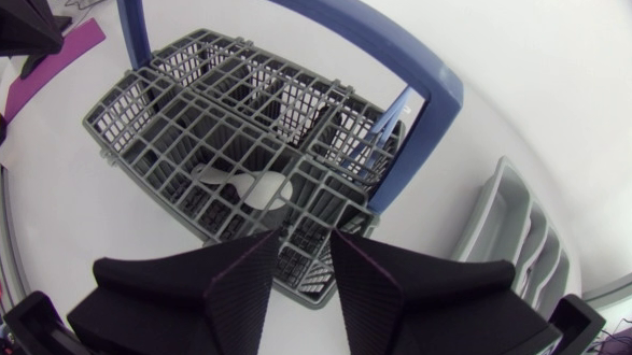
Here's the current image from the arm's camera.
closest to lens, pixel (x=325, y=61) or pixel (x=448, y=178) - pixel (x=448, y=178)
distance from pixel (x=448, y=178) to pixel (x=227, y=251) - 34.3 cm
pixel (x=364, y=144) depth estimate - 15.8 cm
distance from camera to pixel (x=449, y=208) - 30.2 cm
